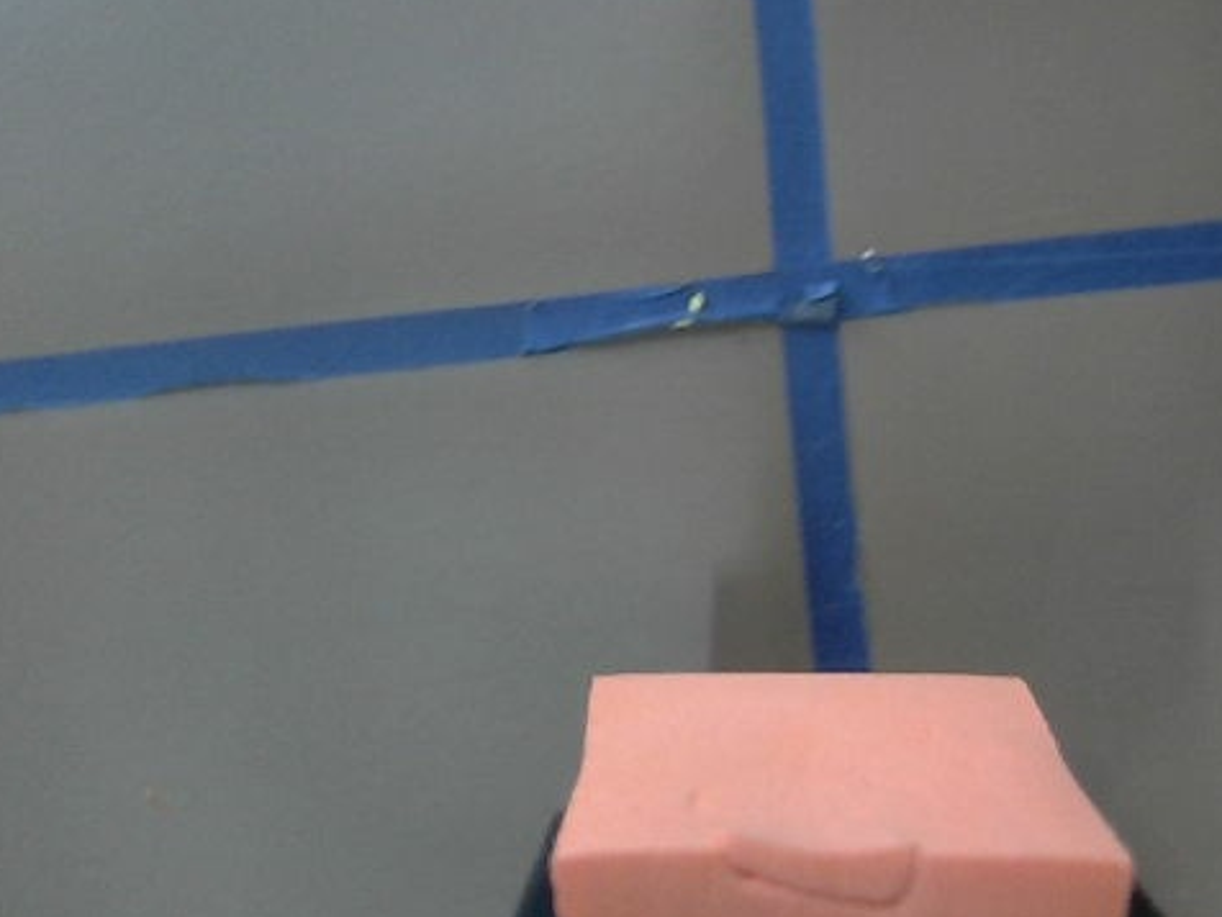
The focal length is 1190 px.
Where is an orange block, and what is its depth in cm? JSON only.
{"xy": [804, 861], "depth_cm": 11.5}
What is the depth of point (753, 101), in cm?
20.3
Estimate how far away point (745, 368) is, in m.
0.205
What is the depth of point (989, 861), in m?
0.115
